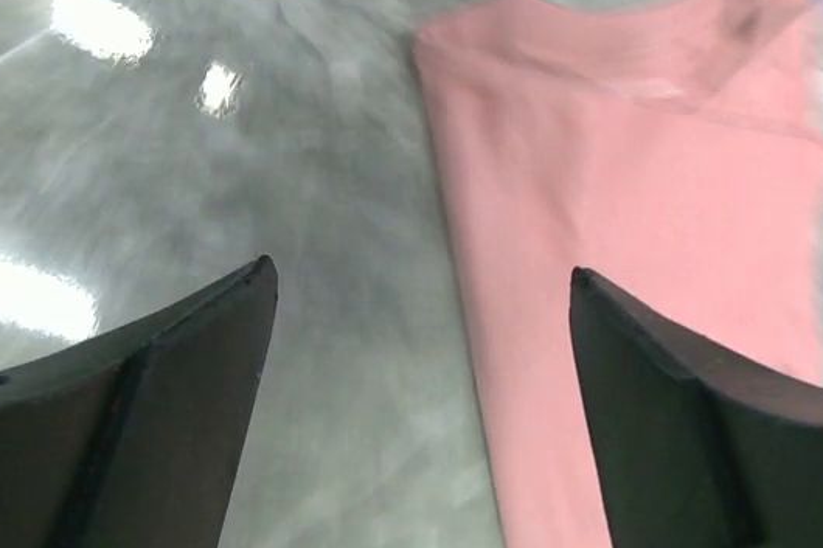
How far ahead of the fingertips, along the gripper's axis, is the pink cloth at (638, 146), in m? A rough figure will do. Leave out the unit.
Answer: 0.15
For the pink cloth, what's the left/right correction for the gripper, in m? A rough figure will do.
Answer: right by 0.11
